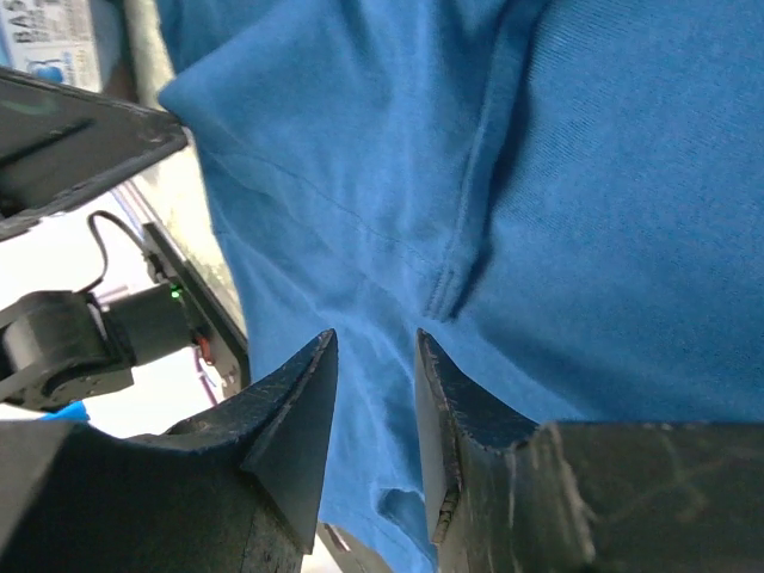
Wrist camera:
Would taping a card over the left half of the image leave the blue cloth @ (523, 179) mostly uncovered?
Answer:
yes
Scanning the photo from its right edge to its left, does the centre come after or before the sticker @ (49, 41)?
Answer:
before
